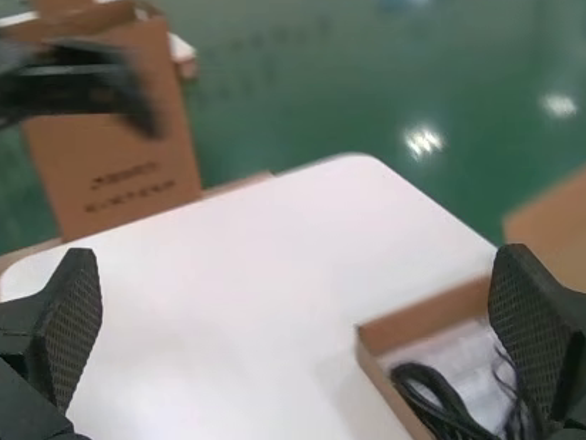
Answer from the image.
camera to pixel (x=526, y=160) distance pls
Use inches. I'd say 96 in.
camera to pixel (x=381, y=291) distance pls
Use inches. I'd say 28 in.
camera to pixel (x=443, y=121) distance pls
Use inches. I'd say 110 in.
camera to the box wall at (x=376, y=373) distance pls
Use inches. I'd say 23 in.
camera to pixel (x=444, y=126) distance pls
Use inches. I'd say 109 in.
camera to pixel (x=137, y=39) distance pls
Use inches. I'd say 62 in.
